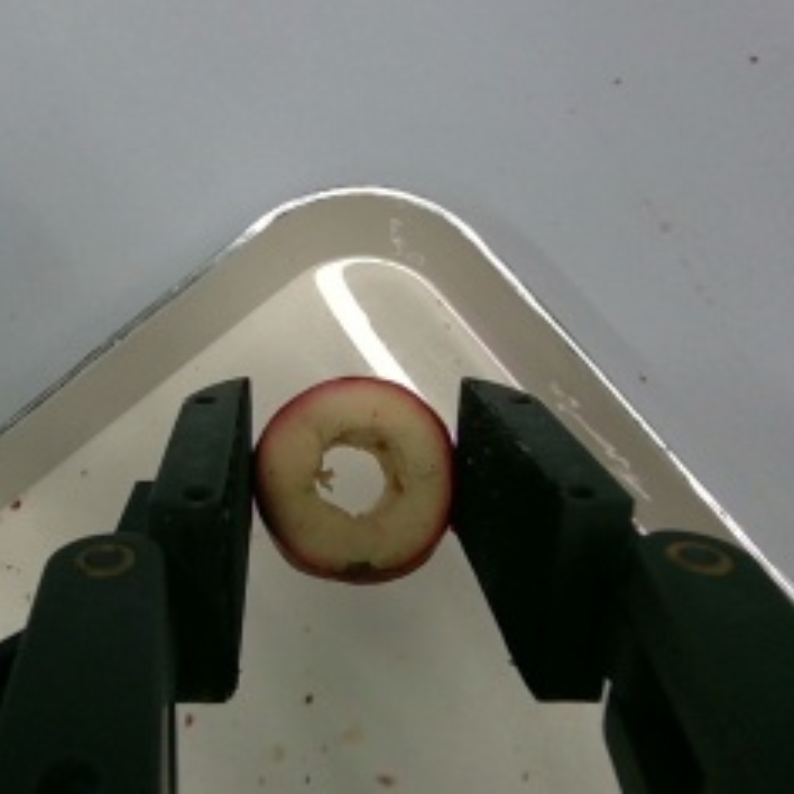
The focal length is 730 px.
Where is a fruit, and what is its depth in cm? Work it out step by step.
Location: (348, 546)
Edge pixels: (354, 378), (354, 580)
Span in the image = 580 - 378 = 202 px
Physical span ≈ 2.3 cm
Depth = focal length * physical span / span in the image = 730 * 2.3 / 202 = 8.3 cm
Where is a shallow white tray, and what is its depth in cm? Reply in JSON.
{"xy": [358, 284], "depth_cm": 15.7}
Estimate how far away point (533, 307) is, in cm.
13.5
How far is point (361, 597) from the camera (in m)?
0.146
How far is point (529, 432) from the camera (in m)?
0.081
